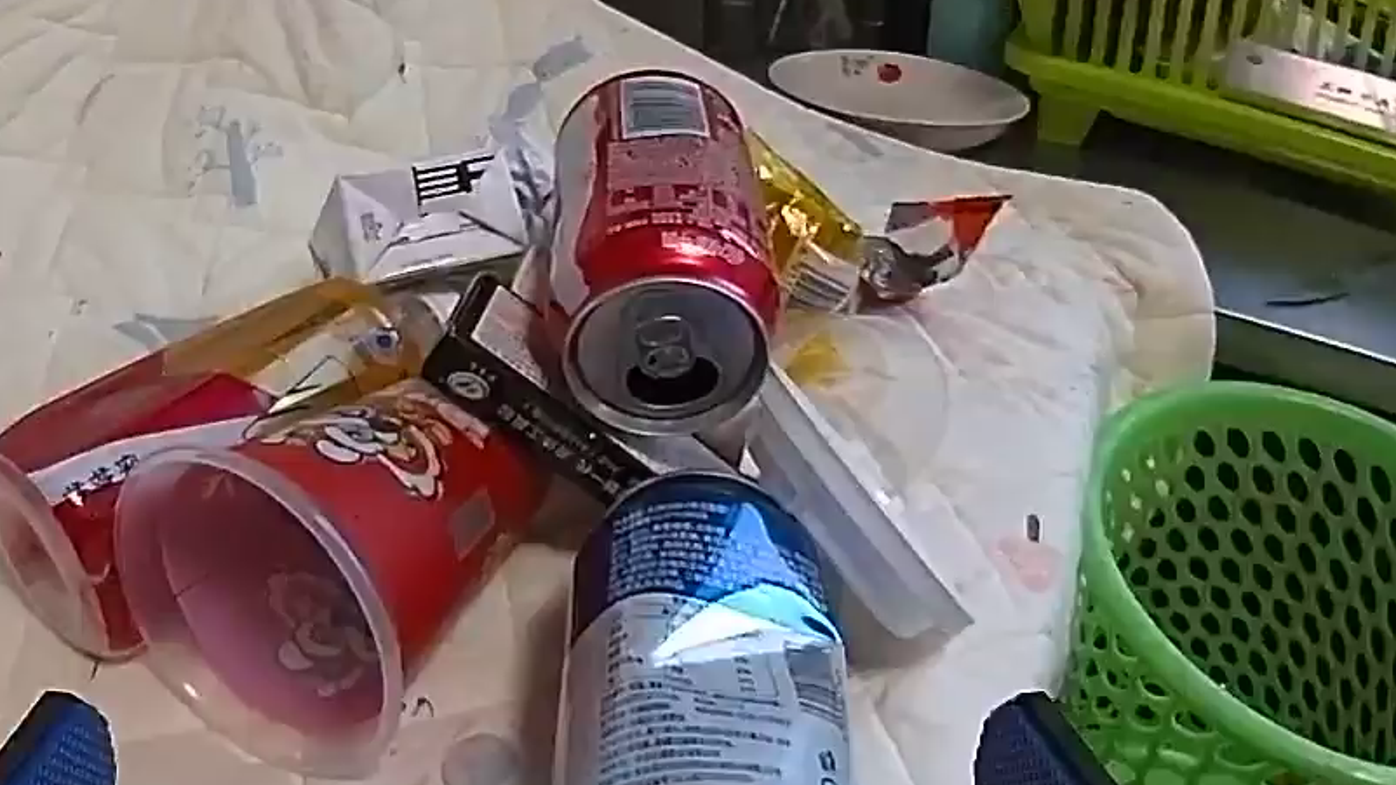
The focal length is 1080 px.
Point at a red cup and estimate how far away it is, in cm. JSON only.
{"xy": [357, 496], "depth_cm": 24.9}
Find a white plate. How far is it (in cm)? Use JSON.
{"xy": [879, 89], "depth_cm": 74.7}
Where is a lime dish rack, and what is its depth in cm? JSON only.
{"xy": [1111, 33], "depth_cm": 63.4}
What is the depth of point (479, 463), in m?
0.289
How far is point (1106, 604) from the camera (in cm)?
36.4
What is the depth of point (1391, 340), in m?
0.461
